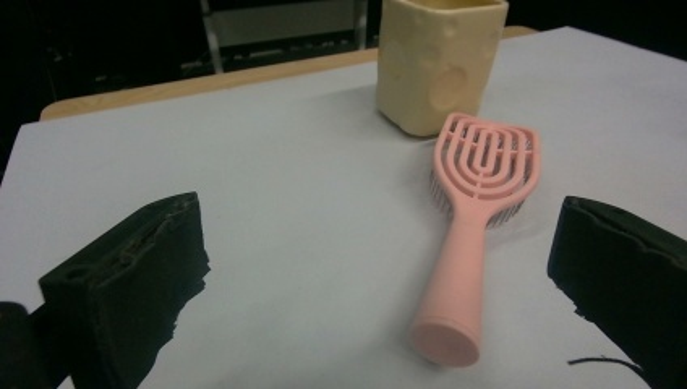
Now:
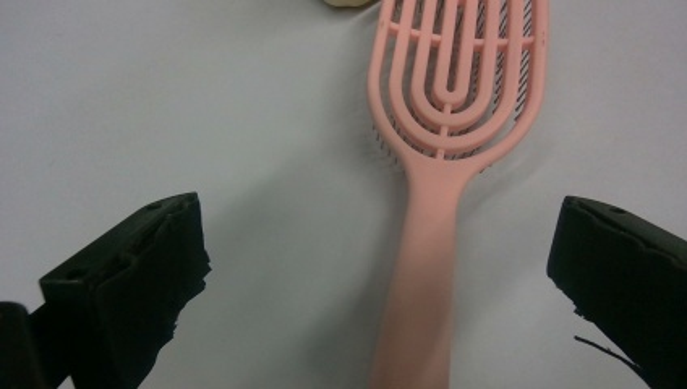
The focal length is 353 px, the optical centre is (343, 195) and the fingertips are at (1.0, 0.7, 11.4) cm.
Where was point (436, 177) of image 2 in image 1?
[473, 207]
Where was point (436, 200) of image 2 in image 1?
[472, 216]
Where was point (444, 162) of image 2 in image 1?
[478, 200]
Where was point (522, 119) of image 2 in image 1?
[527, 183]
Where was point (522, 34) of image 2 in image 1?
[525, 149]
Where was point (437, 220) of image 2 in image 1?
[473, 225]
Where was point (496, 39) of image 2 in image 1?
[510, 150]
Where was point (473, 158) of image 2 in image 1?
[496, 200]
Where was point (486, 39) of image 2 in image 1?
[504, 149]
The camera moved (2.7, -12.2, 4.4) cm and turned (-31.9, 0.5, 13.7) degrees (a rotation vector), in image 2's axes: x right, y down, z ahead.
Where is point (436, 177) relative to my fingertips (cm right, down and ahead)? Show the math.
Same point in image 1: (473, 207)
Lens distortion: small
Without the rotation = (473, 207) rotated by (31.9, -0.5, -13.7) degrees = (465, -46)
Parallax in y = -46 - 177 = -223 px
Pixels from centre = -46 - 195 = -241 px
Depth = (focal length * move down - pixels from centre * move ahead) / parallax = (353 * (-12.2) - (-241) * 4.4) / (-223) = (-4306.6 - (-1060.4)) / (-223) = -3246.2 / (-223) = 14.6 cm
Right of the camera = (x - centre x) * depth / focal length = (436 - 343) * 14.6 / 353 = 3.8 cm
Down from the camera = (y - centre y) * depth / focal length = (177 - 195) * 14.6 / 353 = -0.7 cm
From the fingertips = (right, down, depth) - fingertips = (3.8, -0.7, 14.6) - (1.0, 0.7, 11.4) = (2.8, -1.4, 3.2) cm
If I closed now, would that point be between the fingertips? no
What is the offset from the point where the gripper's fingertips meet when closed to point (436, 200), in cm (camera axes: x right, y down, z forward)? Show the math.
Same point in image 1: (472, 216)
Lens distortion: small
Without the rotation = (472, 216) rotated by (31.9, -0.5, -13.7) degrees = (464, -33)
Parallax in y = -33 - 200 = -233 px
Pixels from centre = -33 - 195 = -228 px
Depth = (focal length * move down - pixels from centre * move ahead) / parallax = (353 * (-12.2) - (-228) * 4.4) / (-233) = (-4306.6 - (-1003.2)) / (-233) = -3303.4 / (-233) = 14.2 cm
Right of the camera = (x - centre x) * depth / focal length = (436 - 343) * 14.2 / 353 = 3.7 cm
Down from the camera = (y - centre y) * depth / focal length = (200 - 195) * 14.2 / 353 = 0.2 cm
From the fingertips = (right, down, depth) - fingertips = (3.7, 0.2, 14.2) - (1.0, 0.7, 11.4) = (2.7, -0.5, 2.8) cm
If I closed now, would that point be between the fingertips? no
